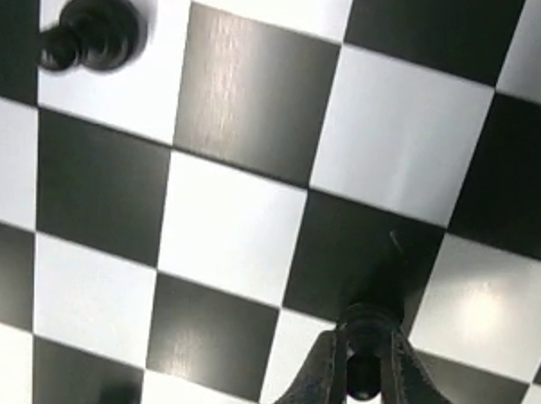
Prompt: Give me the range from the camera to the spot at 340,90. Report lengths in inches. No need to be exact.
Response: Approximately 6 inches

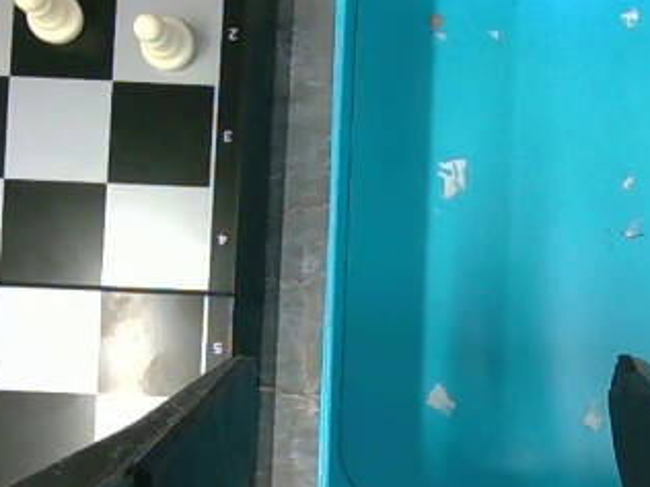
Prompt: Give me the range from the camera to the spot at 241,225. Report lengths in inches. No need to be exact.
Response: Approximately 10 inches

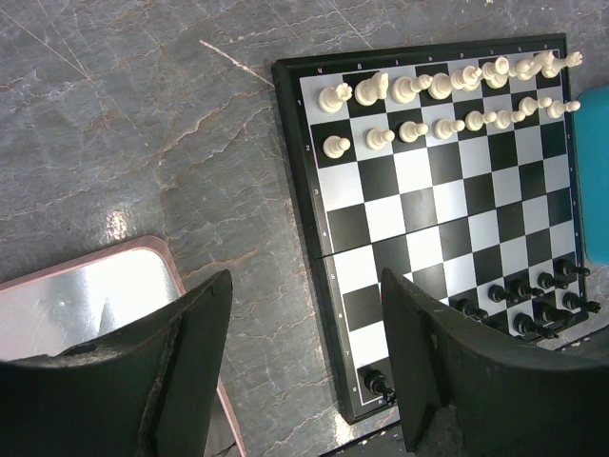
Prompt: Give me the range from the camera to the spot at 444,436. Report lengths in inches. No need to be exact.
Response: Approximately 3 inches

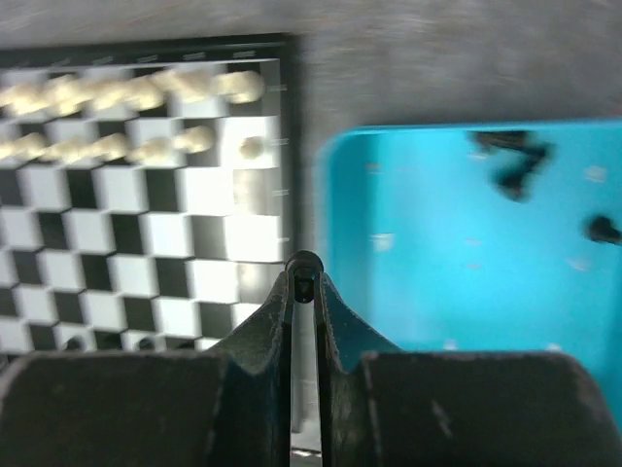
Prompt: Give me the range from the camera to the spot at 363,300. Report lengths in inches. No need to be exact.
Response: Approximately 11 inches

